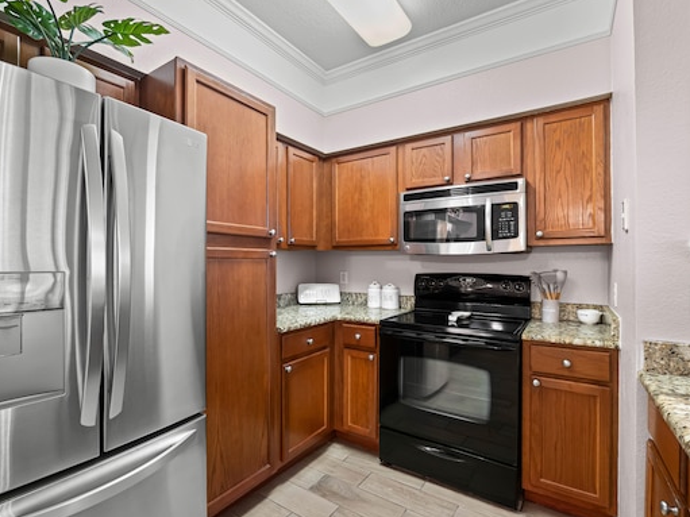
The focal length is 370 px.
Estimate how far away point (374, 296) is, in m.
3.037
